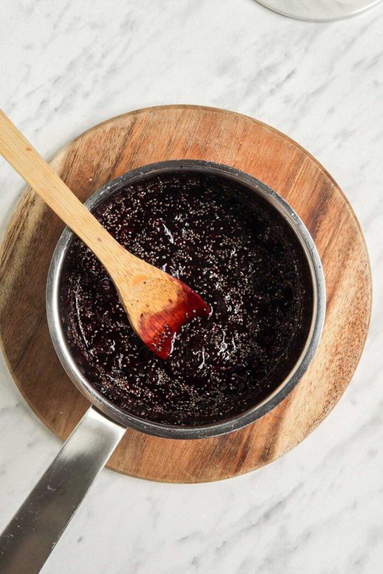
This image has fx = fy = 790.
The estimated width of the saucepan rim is 165mm.
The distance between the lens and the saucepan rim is 468mm.
